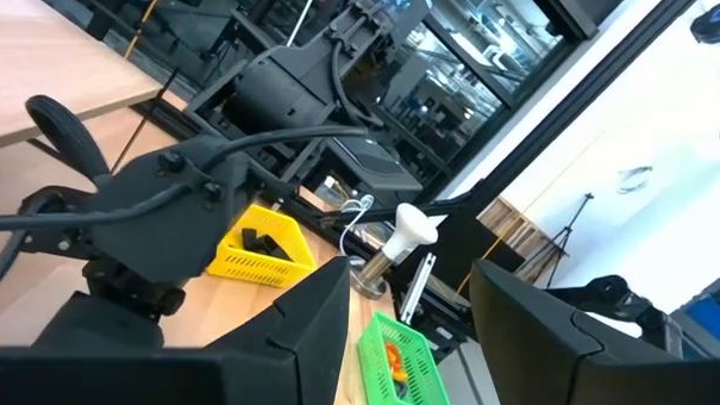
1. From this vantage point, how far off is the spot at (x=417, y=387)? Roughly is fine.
0.6 m
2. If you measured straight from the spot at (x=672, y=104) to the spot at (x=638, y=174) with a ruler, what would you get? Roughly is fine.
0.5 m
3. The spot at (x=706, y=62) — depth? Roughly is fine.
2.3 m
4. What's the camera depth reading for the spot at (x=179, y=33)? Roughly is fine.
2.8 m
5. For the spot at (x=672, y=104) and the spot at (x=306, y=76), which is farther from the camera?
the spot at (x=672, y=104)
